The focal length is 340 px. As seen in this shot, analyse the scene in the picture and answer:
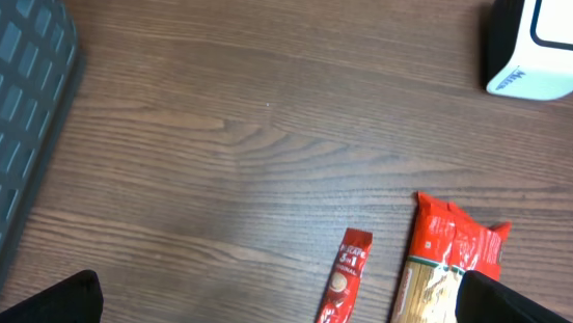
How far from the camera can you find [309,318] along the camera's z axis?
314 mm

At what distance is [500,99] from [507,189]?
4.08 inches

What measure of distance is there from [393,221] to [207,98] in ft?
0.762

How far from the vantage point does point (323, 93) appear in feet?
1.215

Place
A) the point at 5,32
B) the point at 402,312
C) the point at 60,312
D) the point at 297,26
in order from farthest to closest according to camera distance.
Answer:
the point at 297,26
the point at 402,312
the point at 5,32
the point at 60,312

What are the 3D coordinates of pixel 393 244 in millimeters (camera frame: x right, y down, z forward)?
(107, 83, 338)

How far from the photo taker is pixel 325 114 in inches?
14.36

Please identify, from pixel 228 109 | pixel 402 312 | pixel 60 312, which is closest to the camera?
pixel 60 312

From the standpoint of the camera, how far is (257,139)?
0.351 m

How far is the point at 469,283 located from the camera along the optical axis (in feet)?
0.286

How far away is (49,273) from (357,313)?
0.963 ft

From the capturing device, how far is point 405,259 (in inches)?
13.18

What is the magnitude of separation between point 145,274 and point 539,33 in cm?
43.9

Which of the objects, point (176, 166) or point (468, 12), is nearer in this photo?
point (176, 166)

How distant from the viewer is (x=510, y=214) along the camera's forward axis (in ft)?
1.166

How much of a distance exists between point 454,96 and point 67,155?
41.7 cm

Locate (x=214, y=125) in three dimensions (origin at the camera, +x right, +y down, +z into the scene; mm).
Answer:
(-76, -38, 351)

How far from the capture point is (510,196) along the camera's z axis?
36.0 centimetres

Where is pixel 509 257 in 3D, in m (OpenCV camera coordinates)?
(0.226, 0.097, 0.344)

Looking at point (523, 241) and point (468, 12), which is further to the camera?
point (468, 12)

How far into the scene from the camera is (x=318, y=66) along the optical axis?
14.86 inches

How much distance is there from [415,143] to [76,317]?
34.7cm
